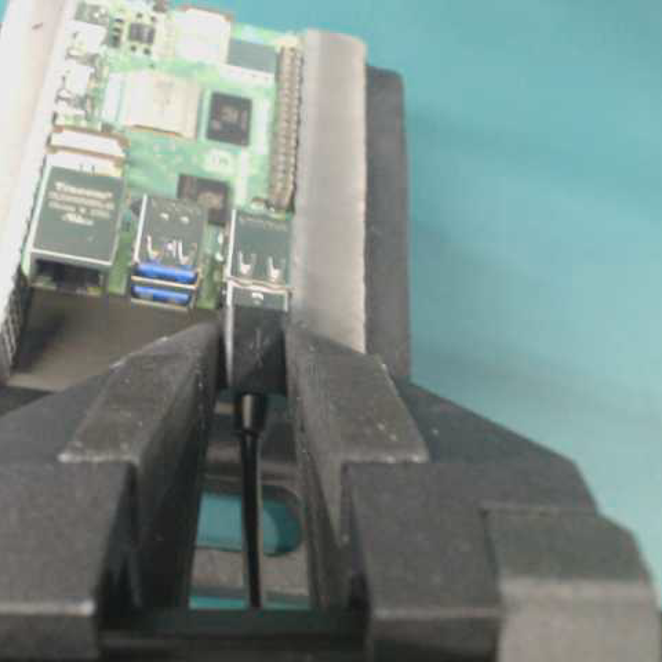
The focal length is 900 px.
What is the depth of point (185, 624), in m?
0.08
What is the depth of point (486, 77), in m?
0.29
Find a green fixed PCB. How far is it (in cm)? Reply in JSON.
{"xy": [175, 120], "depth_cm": 17.7}
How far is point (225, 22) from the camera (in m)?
0.19
